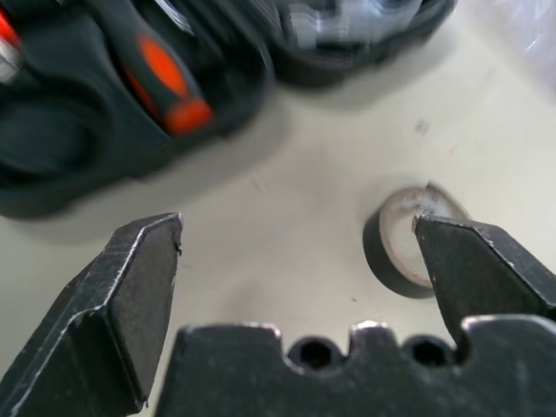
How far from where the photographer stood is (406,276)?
15.3cm

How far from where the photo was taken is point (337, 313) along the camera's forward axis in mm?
163

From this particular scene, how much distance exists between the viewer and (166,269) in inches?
3.50

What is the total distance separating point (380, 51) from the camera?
20.9 centimetres

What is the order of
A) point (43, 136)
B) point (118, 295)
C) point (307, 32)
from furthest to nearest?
point (307, 32) > point (43, 136) > point (118, 295)

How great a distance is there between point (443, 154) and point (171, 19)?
6.32 inches

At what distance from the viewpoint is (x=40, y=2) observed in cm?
16.2

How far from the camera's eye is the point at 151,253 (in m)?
0.077

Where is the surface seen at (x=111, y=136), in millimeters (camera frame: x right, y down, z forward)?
(-68, -29, 153)

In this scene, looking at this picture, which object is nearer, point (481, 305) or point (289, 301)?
point (481, 305)

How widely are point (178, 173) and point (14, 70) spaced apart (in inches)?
3.05

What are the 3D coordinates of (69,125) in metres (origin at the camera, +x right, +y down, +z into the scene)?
(-0.086, -0.034, 0.153)

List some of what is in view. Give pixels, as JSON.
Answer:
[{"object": "tape roll", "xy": [403, 244]}]

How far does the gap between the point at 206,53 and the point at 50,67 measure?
0.067 m

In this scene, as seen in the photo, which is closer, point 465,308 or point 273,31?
point 465,308

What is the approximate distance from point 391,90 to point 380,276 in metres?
0.117

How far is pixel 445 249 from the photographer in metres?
0.090

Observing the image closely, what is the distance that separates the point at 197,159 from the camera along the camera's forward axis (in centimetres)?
17.9
